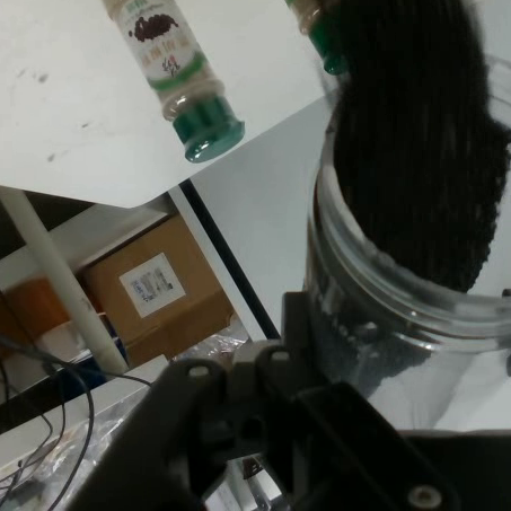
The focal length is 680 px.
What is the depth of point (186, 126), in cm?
36.4
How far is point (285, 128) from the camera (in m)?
0.92
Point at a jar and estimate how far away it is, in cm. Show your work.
Position in the image: (140, 3)
Endpoints: (147, 78), (200, 49)
Apparent size = sqrt((200 - 147)^2 + (78 - 49)^2) = 60 px
Physical size ≈ 3.3 cm
Distance from the camera = focal length * physical size / apparent size = 680 * 3.3 / 60 = 37.4 cm
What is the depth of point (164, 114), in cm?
37.4
